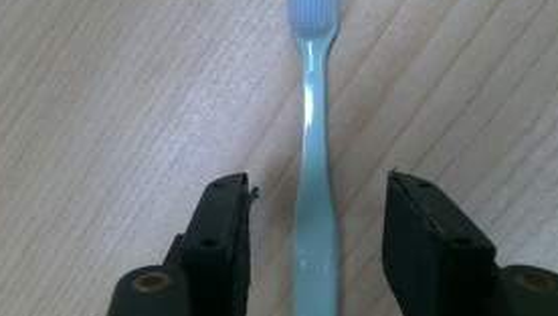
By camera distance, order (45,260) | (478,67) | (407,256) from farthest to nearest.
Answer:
(45,260)
(478,67)
(407,256)

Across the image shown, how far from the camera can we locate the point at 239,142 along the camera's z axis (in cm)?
12.4

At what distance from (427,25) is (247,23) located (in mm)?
47

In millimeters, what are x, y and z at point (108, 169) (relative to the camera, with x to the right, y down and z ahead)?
(-51, 3, 130)

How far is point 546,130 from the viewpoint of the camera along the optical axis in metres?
0.115

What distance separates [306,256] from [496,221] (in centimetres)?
5.3

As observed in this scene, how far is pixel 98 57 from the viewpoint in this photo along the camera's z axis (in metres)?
0.125

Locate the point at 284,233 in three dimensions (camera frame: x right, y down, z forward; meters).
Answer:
(0.001, 0.022, 0.127)

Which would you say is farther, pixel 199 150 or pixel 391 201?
pixel 199 150

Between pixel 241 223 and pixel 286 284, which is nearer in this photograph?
pixel 241 223

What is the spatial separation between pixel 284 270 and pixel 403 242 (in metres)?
0.050

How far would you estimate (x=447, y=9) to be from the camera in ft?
0.372

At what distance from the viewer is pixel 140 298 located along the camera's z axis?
64mm

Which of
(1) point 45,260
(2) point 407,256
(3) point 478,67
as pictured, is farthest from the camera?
(1) point 45,260

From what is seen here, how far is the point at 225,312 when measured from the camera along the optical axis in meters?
0.072

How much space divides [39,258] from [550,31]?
16.0cm

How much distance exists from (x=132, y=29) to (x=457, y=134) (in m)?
0.093

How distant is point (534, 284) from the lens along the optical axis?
6.8cm

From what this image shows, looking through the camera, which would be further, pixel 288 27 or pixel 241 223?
pixel 288 27

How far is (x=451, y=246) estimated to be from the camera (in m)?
0.071

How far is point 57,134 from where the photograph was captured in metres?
0.130

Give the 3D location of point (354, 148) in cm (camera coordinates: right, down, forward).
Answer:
(2.1, -0.2, 12.1)

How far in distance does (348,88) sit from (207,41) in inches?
1.59
